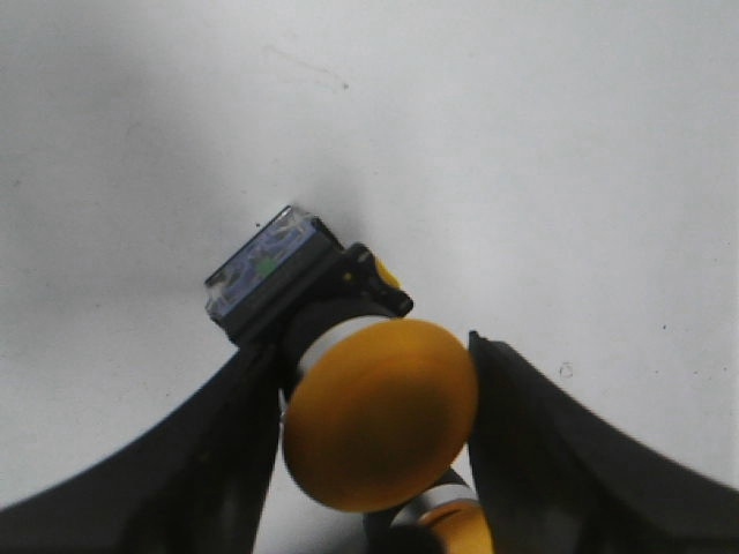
[request] Which of the spot at pixel [76, 109] and the spot at pixel [532, 473] is at the greater distance from the camera?
[reply] The spot at pixel [76, 109]
[request] If I drew a straight line from the spot at pixel [10, 25] to the spot at pixel [508, 64], how long would it be in centimeters?
[reply] 12.8 cm
[request] Report the depth value at the spot at pixel [295, 449]. Give it in centimeters.
[reply] 9.6 cm
[request] Calculate the distance from the spot at pixel [76, 109] to the spot at pixel [40, 36]. Give it in centimeters.
[reply] 1.6 cm
[request] Camera-to-spot at pixel [10, 25] range in centimeters?
[reply] 11.9 cm
[request] Tell me the distance from the viewpoint to the spot at pixel [40, 36]. Give it in centimeters.
[reply] 12.2 cm
[request] Measure how far the spot at pixel [532, 473] and the spot at pixel [47, 429] are from each other. Give it in centimeters.
[reply] 12.9 cm
